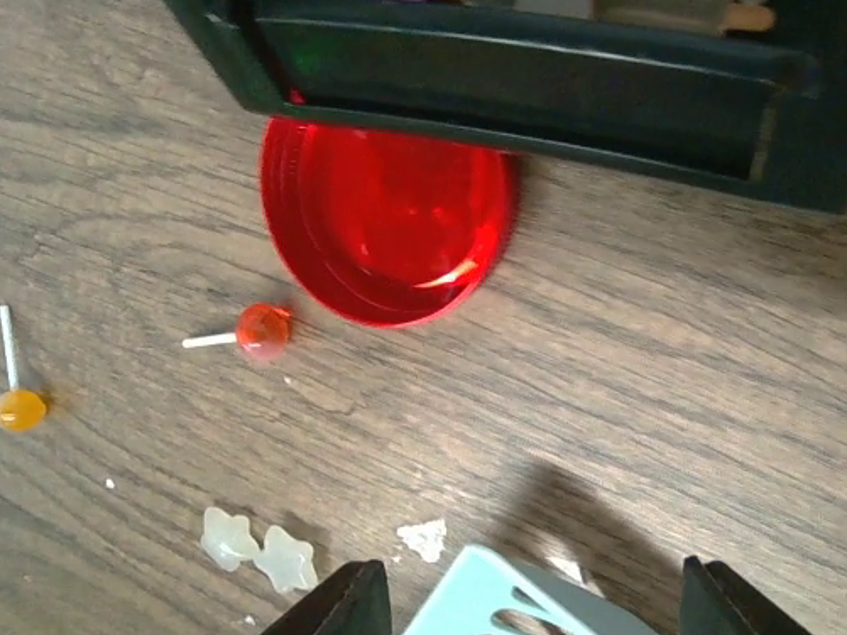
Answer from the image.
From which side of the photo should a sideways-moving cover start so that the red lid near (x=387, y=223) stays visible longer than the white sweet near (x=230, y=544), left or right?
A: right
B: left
B
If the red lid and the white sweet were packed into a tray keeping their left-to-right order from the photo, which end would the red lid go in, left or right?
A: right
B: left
A
